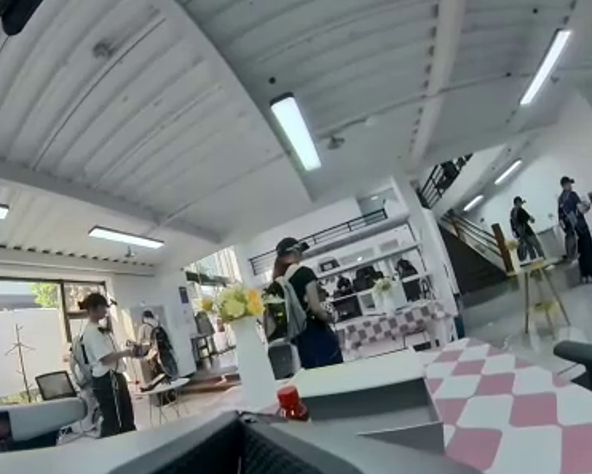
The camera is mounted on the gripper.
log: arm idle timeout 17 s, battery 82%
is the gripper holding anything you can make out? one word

No

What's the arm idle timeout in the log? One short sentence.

The arm idle timeout is 17 s.

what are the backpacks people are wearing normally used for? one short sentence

They're used for carrying belongings on your back.

How far off is point [195, 134] from whoever took this picture? Answer in a sentence.

Seen from the camera, point [195, 134] lies at a depth of 7.5 ft.

Range to the spot located at [291, 401]? Answer in a sentence.

The spot located at [291, 401] is at a depth of 1.0 ft.

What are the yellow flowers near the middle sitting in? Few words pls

a tall white vase

Judge whether point [294, 82] lies more than 5 ft away from the camera.

Yes

